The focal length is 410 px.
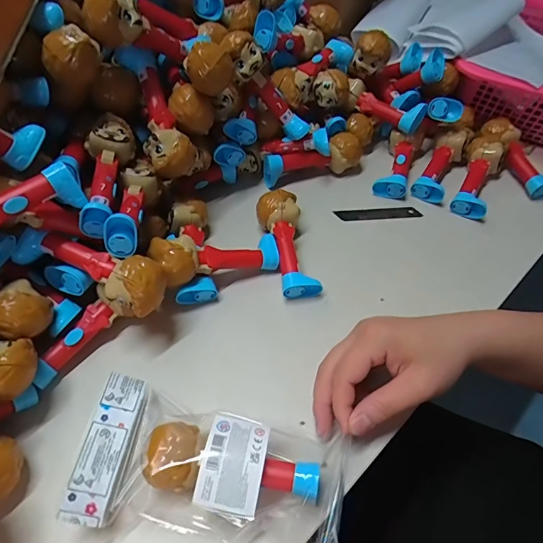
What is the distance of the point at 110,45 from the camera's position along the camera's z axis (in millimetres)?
353

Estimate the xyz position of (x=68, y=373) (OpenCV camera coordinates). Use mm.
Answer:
(-173, 87, 349)

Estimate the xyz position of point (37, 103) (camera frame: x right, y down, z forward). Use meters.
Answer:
(-0.197, -0.142, 0.347)

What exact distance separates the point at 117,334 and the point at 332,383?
196 mm

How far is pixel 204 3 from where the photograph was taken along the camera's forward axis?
441mm

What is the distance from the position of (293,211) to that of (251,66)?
0.498ft

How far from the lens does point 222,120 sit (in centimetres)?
46.0

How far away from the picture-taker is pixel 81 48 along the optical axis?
12.80 inches

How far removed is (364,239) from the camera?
47.9 cm

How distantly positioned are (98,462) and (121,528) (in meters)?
0.05

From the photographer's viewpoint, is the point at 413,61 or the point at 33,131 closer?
the point at 33,131

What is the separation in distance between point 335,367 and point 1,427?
255 mm

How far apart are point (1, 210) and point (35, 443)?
17.7 centimetres

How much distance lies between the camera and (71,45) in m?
0.32

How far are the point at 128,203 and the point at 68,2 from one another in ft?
0.60

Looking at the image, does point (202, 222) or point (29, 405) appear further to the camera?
point (202, 222)

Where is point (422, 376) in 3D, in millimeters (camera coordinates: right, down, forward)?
(107, 75, 293)

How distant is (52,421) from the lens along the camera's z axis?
32.6 cm

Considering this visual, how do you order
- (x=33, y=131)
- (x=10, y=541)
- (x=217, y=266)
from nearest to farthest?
(x=10, y=541), (x=33, y=131), (x=217, y=266)

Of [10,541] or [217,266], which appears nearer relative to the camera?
[10,541]

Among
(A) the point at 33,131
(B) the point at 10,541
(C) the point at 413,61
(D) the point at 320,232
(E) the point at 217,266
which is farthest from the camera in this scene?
(C) the point at 413,61

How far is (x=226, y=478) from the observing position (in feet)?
0.87

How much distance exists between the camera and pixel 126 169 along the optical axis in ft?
1.26
